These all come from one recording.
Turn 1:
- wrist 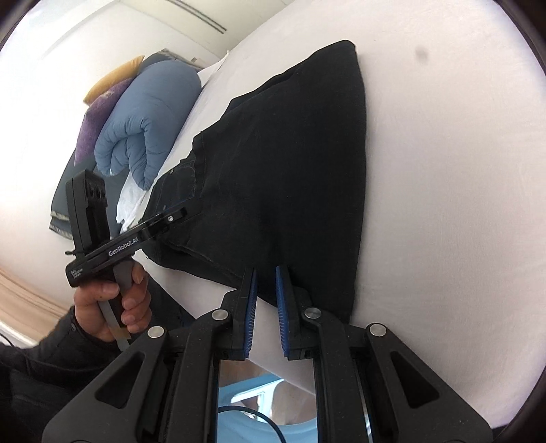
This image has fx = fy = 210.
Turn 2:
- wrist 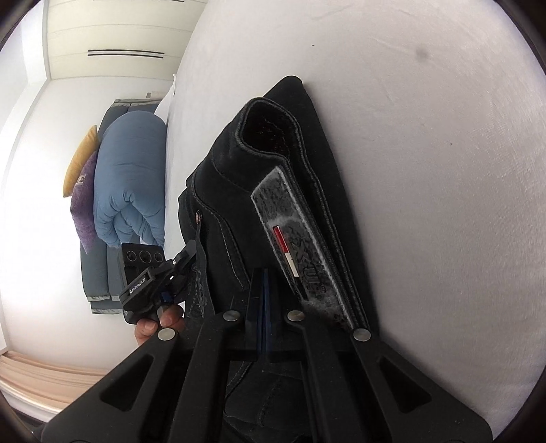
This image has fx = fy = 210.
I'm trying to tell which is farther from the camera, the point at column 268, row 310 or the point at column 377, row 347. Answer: the point at column 268, row 310
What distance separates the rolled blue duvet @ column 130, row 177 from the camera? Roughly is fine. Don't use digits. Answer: eight hundred twenty-one millimetres
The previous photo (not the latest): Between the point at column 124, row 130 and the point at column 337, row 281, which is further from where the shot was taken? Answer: the point at column 124, row 130
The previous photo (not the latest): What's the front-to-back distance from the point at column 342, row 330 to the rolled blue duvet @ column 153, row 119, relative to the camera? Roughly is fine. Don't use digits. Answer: seven hundred thirty-one millimetres
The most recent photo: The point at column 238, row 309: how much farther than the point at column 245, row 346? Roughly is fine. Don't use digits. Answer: twenty-one millimetres
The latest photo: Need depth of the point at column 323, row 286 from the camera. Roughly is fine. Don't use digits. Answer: ninety-one millimetres
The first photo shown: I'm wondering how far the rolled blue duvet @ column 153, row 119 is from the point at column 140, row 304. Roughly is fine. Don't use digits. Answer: nine hundred twenty-one millimetres
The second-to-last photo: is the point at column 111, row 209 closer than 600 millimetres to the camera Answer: no
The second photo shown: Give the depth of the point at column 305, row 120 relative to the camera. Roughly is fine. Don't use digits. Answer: one hundred six millimetres
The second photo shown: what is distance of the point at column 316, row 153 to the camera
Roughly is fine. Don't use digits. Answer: one hundred three millimetres
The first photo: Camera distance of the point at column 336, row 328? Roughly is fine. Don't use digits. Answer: sixty-seven millimetres
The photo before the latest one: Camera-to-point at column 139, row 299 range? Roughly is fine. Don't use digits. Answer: one hundred ninety-one millimetres
